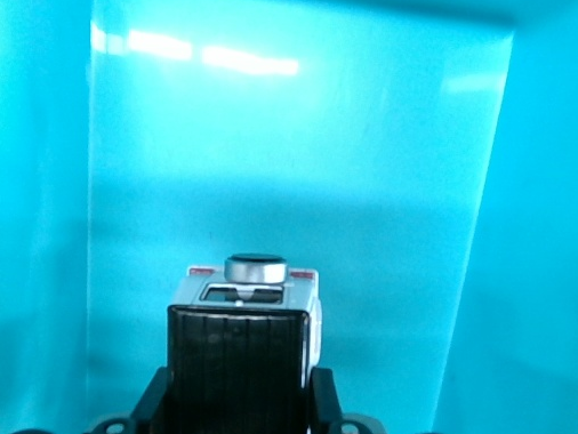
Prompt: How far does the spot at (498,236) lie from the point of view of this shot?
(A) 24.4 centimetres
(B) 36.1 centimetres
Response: A

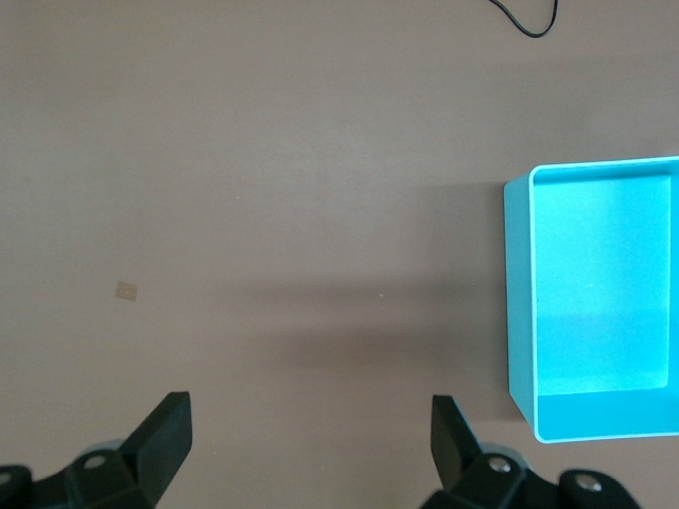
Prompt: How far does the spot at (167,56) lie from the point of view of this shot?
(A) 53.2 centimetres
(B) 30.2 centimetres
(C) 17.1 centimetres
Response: A

